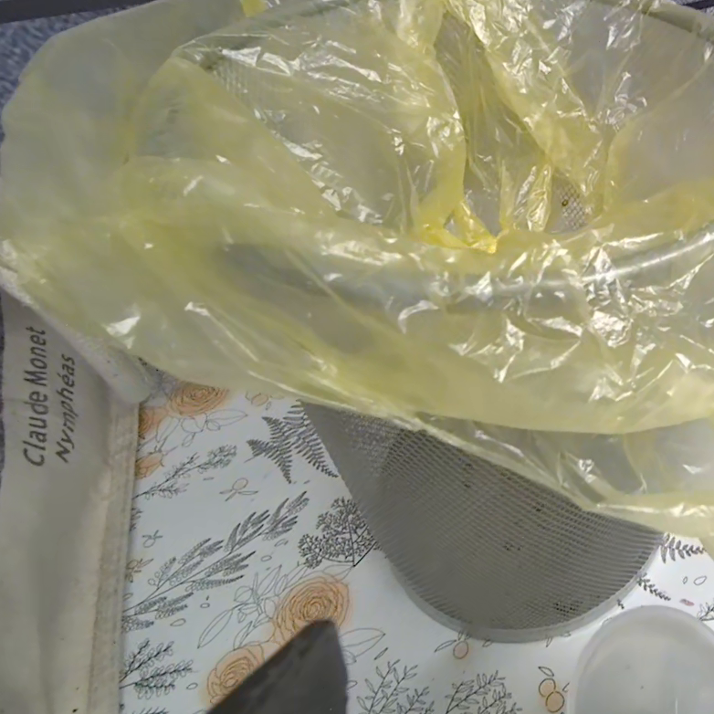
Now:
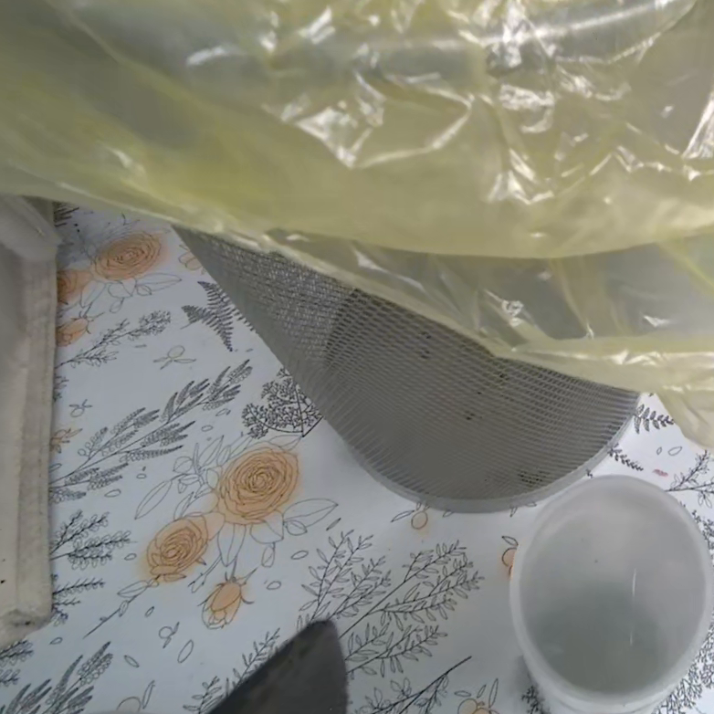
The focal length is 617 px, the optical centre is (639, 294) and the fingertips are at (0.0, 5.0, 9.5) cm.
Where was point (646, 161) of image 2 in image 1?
[698, 364]
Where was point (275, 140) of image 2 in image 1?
[448, 361]
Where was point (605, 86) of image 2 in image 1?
[665, 306]
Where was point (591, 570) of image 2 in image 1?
[637, 697]
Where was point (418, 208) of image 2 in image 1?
[539, 405]
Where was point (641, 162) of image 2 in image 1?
[694, 365]
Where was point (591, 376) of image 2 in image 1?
[644, 521]
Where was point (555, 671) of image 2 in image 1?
out of view
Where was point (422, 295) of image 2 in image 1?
[520, 458]
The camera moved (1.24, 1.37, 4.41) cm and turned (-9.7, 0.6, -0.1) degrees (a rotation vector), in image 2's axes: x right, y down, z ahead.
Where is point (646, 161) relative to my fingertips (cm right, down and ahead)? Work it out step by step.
Match in image 1: (698, 364)
Lens distortion: small, but non-square pixels can throw off triangulation
Depth ~ 12.7 cm
Right of the camera = (x - centre x) * depth / focal length = (646 - 639) * 12.7 / 617 = 0.1 cm
Down from the camera = (y - centre y) * depth / focal length = (161 - 294) * 12.7 / 617 = -2.7 cm
Offset = (right, down, depth) - fingertips = (0.1, -2.7, 12.7) - (0.0, 5.0, 9.5) = (0.1, -7.7, 3.2) cm
Between the fingers? no
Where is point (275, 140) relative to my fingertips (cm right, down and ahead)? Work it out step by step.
Match in image 1: (448, 361)
Lens distortion: small
Corrected for the turn = (448, 361) rotated by (9.7, -0.6, 0.1) degrees = (442, 256)
Disparity in x = 442 - 275 = 167 px
Pixels from centre = 442 - 639 = -197 px
Depth = (focal length * move right - pixels from centre * move ahead) / disparity = (617 * 1.24 - (-197) * 4.41) / 167 = (765.08 - (-868.77)) / 167 = 1633.85 / 167 = 9.8 cm
Right of the camera = (x - centre x) * depth / focal length = (275 - 639) * 9.8 / 617 = -5.8 cm
Down from the camera = (y - centre y) * depth / focal length = (140 - 294) * 9.8 / 617 = -2.4 cm
Offset = (right, down, depth) - fingertips = (-5.8, -2.4, 9.8) - (0.0, 5.0, 9.5) = (-5.8, -7.4, 0.3) cm
Between the fingers? no
